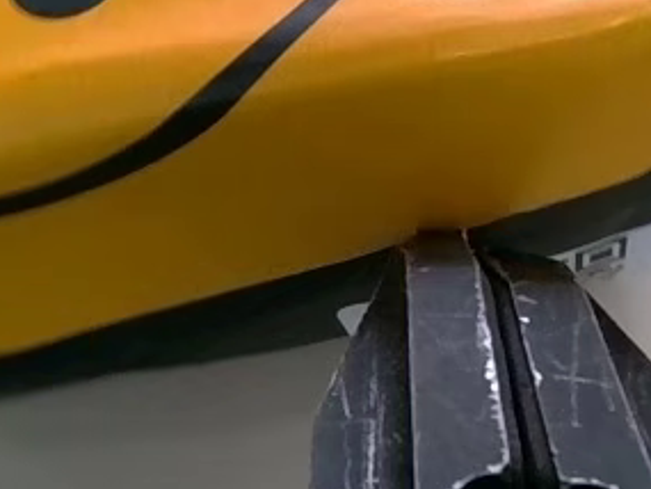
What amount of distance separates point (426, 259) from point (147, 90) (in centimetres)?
2.8

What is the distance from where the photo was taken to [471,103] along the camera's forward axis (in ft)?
0.256

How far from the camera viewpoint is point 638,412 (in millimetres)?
65

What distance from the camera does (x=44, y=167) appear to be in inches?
3.16

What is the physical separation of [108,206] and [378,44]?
0.028 m

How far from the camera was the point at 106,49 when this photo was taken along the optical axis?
0.079 meters

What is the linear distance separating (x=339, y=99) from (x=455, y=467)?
0.107 ft

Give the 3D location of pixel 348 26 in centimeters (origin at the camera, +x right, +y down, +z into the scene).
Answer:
(0.2, -1.9, 7.6)

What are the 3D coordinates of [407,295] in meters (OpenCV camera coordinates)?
(0.007, 0.004, 0.077)

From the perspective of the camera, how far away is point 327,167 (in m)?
0.082

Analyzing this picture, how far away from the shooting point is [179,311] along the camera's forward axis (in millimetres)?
103

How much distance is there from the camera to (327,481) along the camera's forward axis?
6.4cm

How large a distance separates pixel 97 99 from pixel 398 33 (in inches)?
1.03

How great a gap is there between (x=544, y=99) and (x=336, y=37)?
19mm

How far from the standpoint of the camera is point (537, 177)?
86mm

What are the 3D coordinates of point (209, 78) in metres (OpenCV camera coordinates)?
(-0.010, -0.014, 0.077)

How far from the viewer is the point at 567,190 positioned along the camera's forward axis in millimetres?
89
